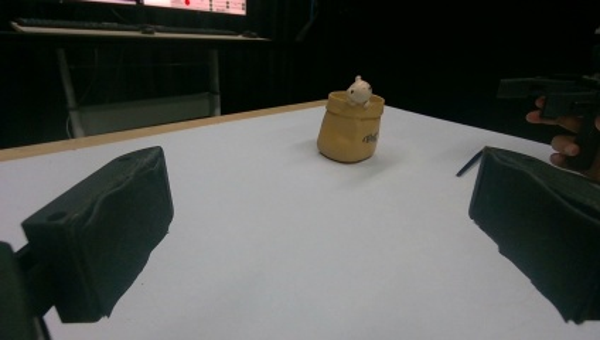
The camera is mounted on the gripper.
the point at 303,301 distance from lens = 7.6 in.
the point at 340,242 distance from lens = 9.8 in.
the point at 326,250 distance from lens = 9.5 in.
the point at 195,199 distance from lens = 11.6 in.
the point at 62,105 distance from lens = 62.0 in.
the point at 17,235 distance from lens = 8.9 in.
